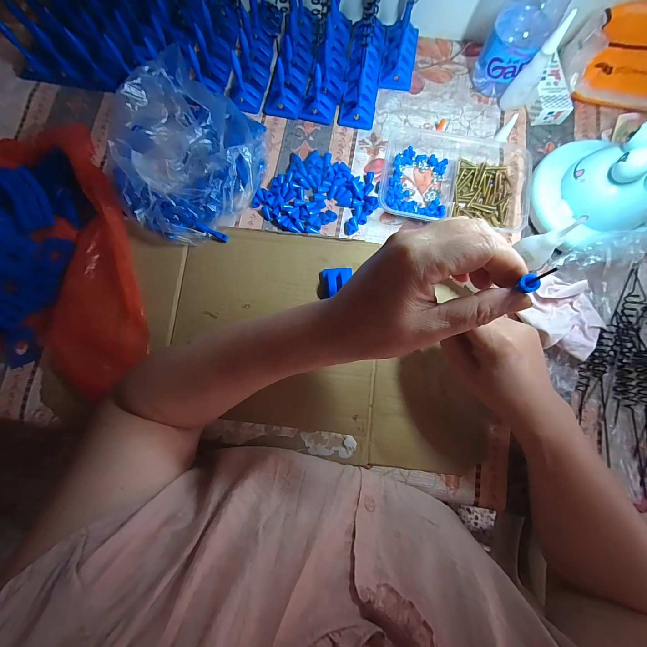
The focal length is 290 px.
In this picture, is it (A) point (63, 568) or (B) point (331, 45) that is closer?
(A) point (63, 568)

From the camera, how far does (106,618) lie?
129mm

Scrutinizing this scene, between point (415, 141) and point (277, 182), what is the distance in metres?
0.187

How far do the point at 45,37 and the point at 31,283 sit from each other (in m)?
0.320

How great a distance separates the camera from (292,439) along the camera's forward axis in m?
0.307

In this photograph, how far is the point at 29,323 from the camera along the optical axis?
328 millimetres

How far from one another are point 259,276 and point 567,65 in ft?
1.576

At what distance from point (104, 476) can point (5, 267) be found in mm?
321

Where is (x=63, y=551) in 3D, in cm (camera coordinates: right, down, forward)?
(-13.3, 11.7, 14.6)

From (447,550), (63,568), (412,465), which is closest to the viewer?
(63,568)

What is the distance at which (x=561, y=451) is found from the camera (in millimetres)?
233

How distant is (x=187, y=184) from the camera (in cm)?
32.7

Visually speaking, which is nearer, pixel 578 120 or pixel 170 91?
pixel 170 91

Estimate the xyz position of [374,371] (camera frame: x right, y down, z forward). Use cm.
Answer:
(5.7, 5.4, 31.9)

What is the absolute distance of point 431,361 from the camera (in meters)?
0.316

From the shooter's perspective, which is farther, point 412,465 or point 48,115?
point 48,115

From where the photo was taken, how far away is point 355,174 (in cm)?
36.1

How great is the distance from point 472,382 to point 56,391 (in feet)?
1.433

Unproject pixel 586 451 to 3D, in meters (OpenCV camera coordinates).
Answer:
(0.219, 0.106, 0.237)

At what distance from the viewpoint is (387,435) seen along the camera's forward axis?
30.9cm

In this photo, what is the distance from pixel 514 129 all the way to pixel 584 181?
5.06 inches

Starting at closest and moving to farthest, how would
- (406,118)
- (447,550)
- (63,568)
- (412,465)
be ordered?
(63,568), (447,550), (412,465), (406,118)

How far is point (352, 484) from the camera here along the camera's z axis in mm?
255
